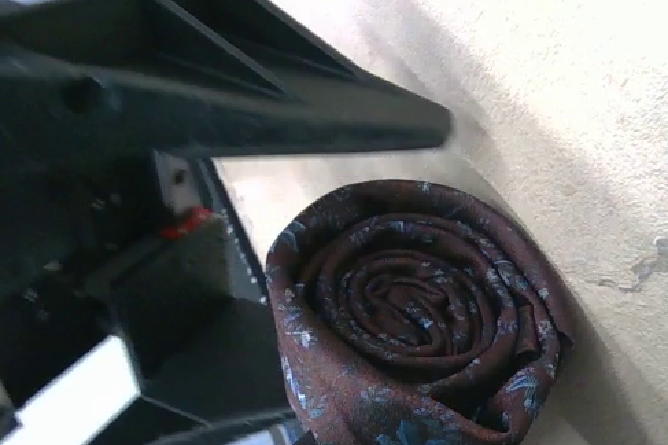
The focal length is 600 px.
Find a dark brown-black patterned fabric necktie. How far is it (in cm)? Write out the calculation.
Location: (420, 300)
Endpoints: (293, 406), (569, 325)
Span in pixels = √((569 - 293)² + (406 - 325)²) = 288 px
Physical span ≈ 6.3 cm
Distance = focal length · physical span / span in pixels = 600 · 6.3 / 288 = 13.1 cm
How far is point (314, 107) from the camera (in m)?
0.14
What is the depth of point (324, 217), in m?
0.14
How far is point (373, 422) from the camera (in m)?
0.11
